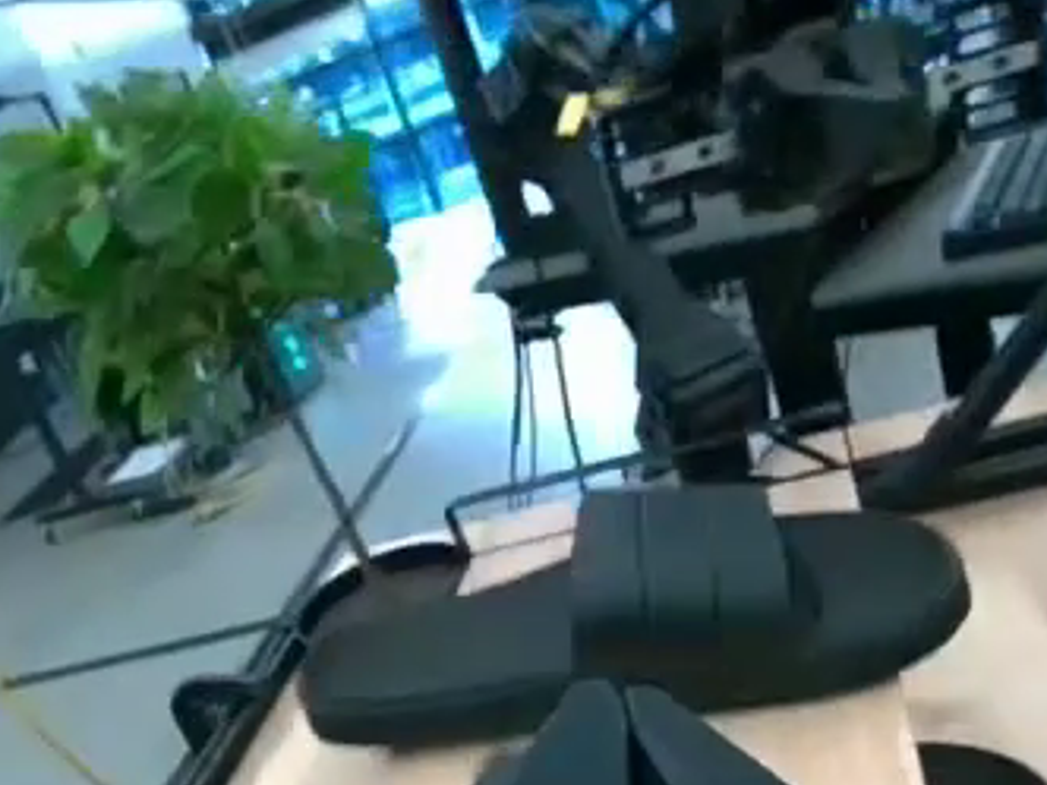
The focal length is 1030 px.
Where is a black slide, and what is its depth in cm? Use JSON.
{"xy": [720, 600], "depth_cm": 34.7}
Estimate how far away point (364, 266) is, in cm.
57.2
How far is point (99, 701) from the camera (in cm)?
303.6
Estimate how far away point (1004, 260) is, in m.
0.96
